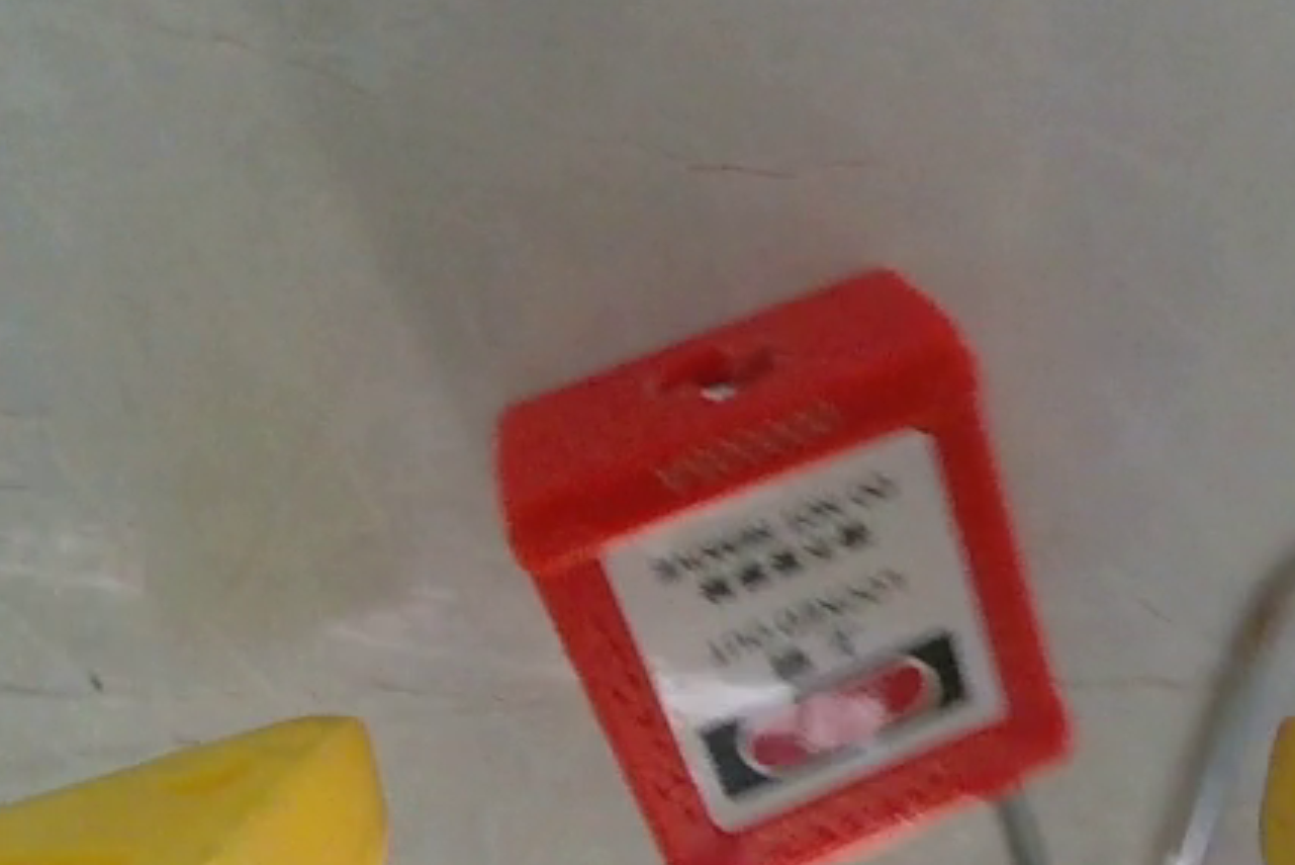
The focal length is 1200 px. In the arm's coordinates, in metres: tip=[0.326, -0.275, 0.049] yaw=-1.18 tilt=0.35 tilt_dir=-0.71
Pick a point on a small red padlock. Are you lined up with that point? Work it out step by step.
Small red padlock: at (759, 532)
Where the gripper would land: (797, 729)
Error right in the image ≈ -0.003 m
Error up in the image ≈ 0.019 m
Image right, in the arm's axes = (cos(yaw), sin(yaw)) = (cos(-1.18), sin(-1.18)) = (0.381, -0.925)
Image up, in the arm's axes = (-sin(yaw), cos(yaw)) = (0.925, 0.381)
Move = error right × image right + error up × image up = -0.003 × (0.381, -0.925) + 0.019 × (0.925, 0.381) = (0.016, 0.010) m
New position = tip + move = (0.326, -0.275) + (0.016, 0.010) = (0.342, -0.265) m
Length of the move = √(0.016² + 0.010²) = 0.019 m
Lined up (within 0.02 m)? 0.019 < 0.02, so yes
